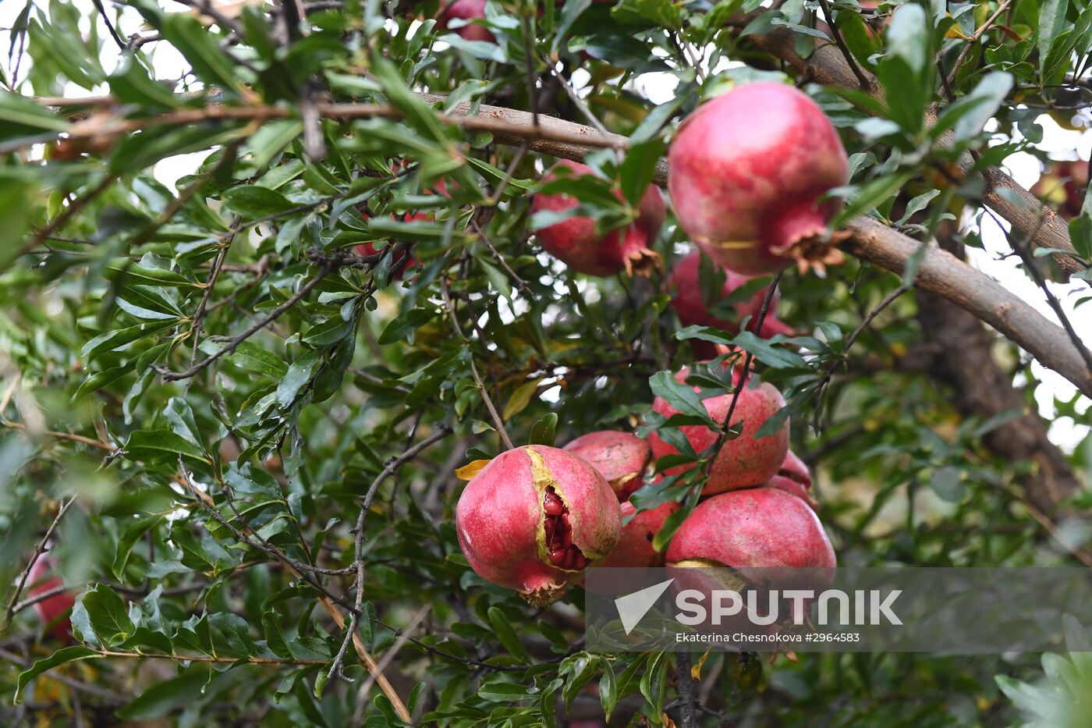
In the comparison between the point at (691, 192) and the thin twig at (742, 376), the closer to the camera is the point at (691, 192).
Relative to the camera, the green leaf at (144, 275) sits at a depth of 0.718 meters.
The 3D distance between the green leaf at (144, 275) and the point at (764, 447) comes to 0.355 meters.
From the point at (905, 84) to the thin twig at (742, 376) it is 0.204 meters.
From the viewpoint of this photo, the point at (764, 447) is 0.732 meters away.
